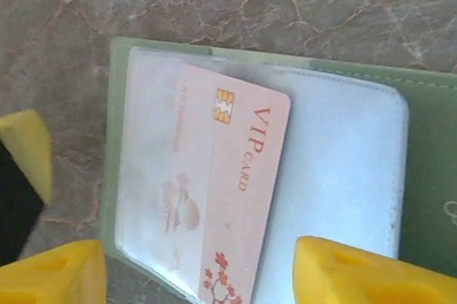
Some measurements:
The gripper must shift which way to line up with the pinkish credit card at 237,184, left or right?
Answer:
right
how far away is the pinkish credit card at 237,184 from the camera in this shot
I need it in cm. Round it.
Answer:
16
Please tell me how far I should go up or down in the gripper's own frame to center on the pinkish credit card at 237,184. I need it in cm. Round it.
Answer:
3 down
